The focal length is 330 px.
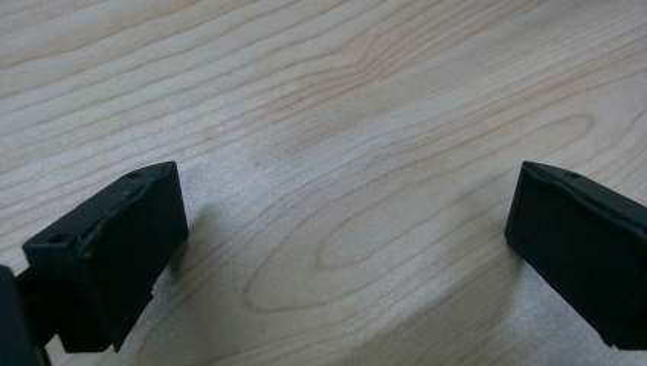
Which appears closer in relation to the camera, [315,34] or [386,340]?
[386,340]

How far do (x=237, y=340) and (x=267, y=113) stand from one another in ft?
0.23

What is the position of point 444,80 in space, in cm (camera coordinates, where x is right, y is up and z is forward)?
(4.5, 3.9, 12.3)

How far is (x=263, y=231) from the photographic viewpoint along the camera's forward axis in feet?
0.33

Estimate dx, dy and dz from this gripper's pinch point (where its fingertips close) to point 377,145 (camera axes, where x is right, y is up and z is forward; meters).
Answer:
(0.008, 0.015, 0.000)

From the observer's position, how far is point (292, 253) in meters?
0.10

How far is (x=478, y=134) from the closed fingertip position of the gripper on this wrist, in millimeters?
48

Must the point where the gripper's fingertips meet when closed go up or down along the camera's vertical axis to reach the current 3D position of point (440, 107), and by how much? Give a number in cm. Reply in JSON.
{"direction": "up", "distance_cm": 2.9}

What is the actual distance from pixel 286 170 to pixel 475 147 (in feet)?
0.21

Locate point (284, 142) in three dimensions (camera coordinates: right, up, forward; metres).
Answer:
(-0.013, 0.014, 0.111)

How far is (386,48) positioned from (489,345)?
106mm

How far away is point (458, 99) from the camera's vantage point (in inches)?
4.72

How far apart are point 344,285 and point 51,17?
0.15 m

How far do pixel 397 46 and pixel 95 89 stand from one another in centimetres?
11.2

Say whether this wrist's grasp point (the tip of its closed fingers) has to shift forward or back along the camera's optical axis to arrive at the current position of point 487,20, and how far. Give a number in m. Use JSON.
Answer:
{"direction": "forward", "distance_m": 0.024}

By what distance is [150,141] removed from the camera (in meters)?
0.11

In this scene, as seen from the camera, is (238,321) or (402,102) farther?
(402,102)

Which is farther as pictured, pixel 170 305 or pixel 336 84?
pixel 336 84

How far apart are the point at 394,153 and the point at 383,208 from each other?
0.065ft

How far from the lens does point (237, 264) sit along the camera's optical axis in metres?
0.10

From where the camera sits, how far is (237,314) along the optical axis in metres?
0.09

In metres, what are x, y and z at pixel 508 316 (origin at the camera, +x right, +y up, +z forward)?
(0.052, -0.037, 0.093)

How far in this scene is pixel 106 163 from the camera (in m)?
0.11

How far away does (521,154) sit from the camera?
112 millimetres

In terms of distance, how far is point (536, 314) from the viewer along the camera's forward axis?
0.09 m
